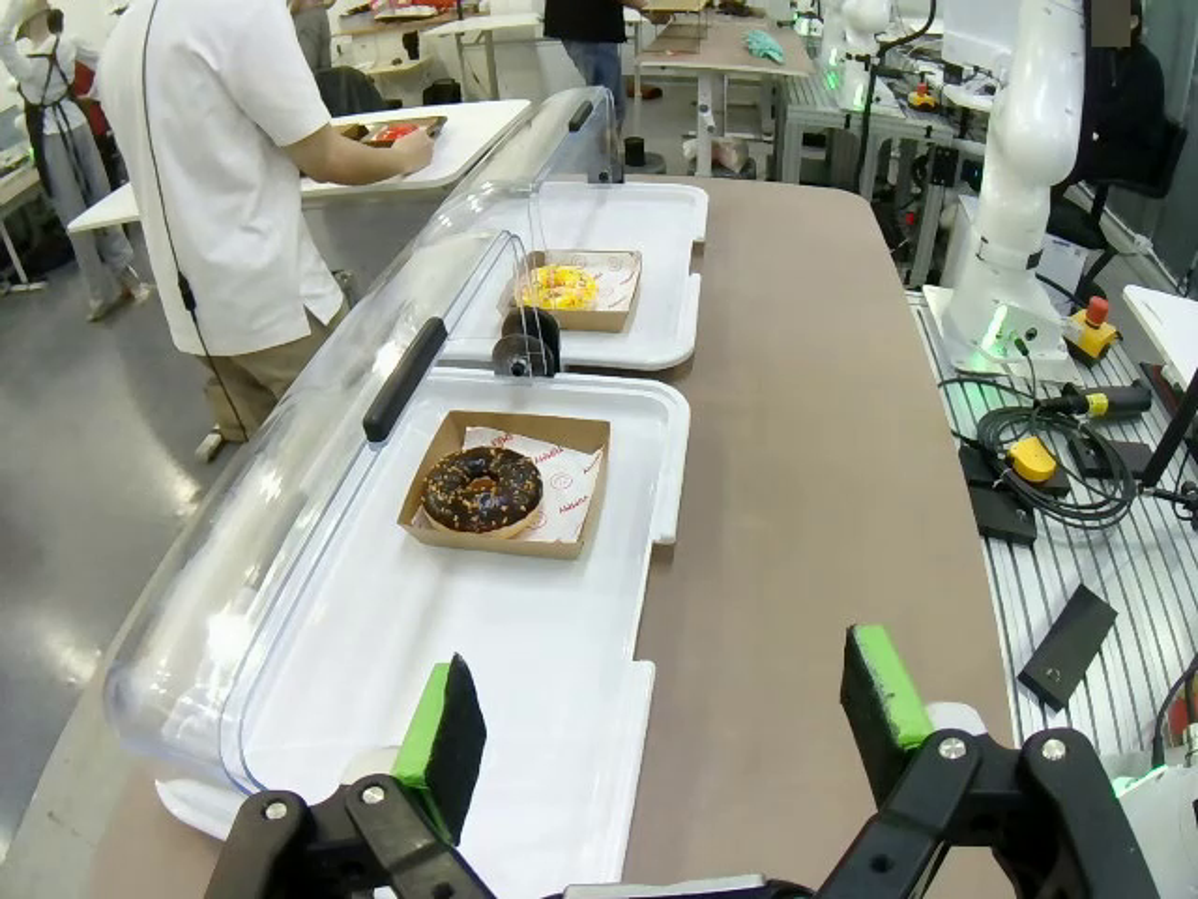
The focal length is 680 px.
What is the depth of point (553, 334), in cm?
60.7
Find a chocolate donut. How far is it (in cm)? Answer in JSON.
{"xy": [480, 491], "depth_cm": 51.1}
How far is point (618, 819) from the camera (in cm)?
33.4
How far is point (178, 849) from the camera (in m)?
0.328
